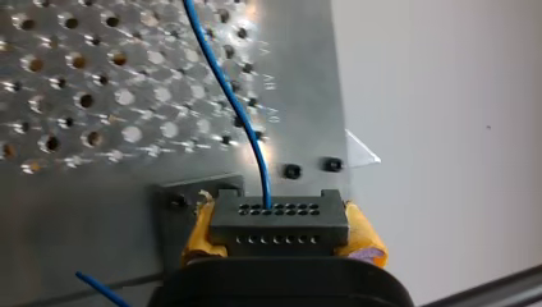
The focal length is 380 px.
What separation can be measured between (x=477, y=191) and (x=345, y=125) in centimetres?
15.2

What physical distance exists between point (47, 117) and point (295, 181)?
0.462 ft

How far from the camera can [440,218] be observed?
315mm

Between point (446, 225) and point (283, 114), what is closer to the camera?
point (283, 114)

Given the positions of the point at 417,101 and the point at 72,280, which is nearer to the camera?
the point at 72,280

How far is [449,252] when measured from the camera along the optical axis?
325 millimetres

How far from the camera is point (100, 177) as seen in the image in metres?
0.205

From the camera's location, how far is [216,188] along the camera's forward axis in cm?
22.1

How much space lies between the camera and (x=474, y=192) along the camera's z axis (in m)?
0.322

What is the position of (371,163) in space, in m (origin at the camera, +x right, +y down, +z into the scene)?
(0.072, -0.001, 0.282)

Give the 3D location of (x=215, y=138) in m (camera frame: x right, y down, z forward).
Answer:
(-0.033, -0.015, 0.224)

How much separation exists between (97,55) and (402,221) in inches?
9.48

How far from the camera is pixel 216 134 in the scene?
0.736 ft

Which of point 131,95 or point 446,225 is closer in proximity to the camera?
point 131,95

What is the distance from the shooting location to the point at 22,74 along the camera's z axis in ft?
0.626

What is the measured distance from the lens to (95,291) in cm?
20.6

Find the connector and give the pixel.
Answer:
(279, 221)

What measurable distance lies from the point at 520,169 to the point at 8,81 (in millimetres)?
379
